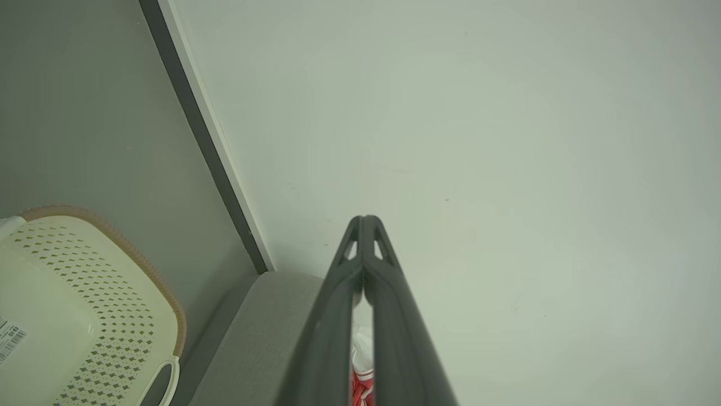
Input: The spot at pixel (593, 128) to the basket at (79, 315), how far?
Output: 885 millimetres
Input: Find the distance between the basket at (79, 315) and the camera.
Output: 385 millimetres
Input: Length of the straight line joining the spot at pixel (427, 189) and the spot at pixel (216, 194)?
Output: 544 millimetres
Input: Check whether the distance from the camera to the spot at pixel (125, 221) exceeds 200 millimetres. Yes or no?
Output: Yes
